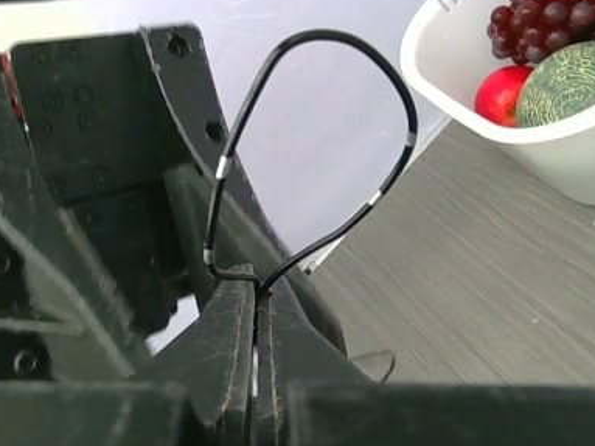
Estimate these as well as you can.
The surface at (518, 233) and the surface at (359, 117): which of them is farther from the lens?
surface at (359, 117)

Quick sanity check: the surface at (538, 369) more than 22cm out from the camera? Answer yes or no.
yes

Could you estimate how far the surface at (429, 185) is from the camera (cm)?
70.3

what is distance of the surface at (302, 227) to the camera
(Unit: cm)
81.8

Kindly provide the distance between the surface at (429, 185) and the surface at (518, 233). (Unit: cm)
13.8

